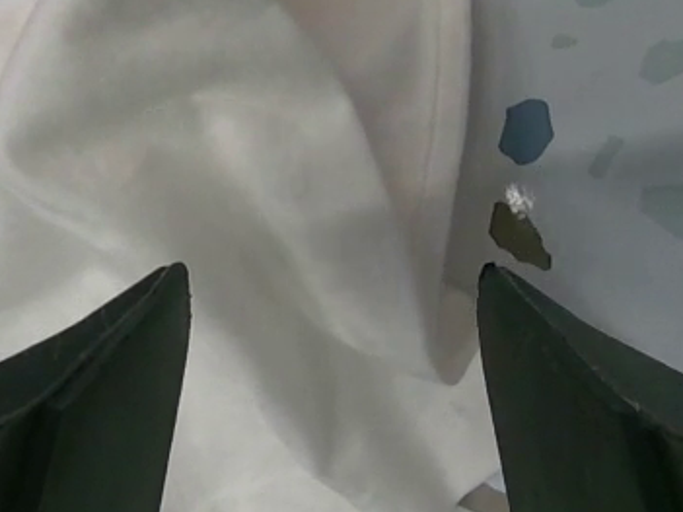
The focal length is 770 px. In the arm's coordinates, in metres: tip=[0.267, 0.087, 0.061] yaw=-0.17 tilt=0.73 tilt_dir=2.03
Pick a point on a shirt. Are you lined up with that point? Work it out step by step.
Shirt: pixel (226, 104)
Going straight down, the gripper lands at: (391, 238)
Error right in the picture ≈ -0.035 m
Error up in the picture ≈ 0.029 m
Picture right, in the arm's axes = (cos(yaw), sin(yaw)) = (cos(-0.17), sin(-0.17)) = (0.986, -0.169)
Picture up, in the arm's axes = (-sin(yaw), cos(yaw)) = (0.169, 0.986)
Move = error right × picture right + error up × picture up = -0.035 × (0.986, -0.169) + 0.029 × (0.169, 0.986) = (-0.030, 0.035) m
Target = tip + move = (0.267, 0.087) + (-0.030, 0.035) = (0.237, 0.122) m
Distance to move = √((-0.030)² + 0.035²) = 0.046 m
Lined up (within 0.02 m)? 0.046 ≥ 0.02, so no
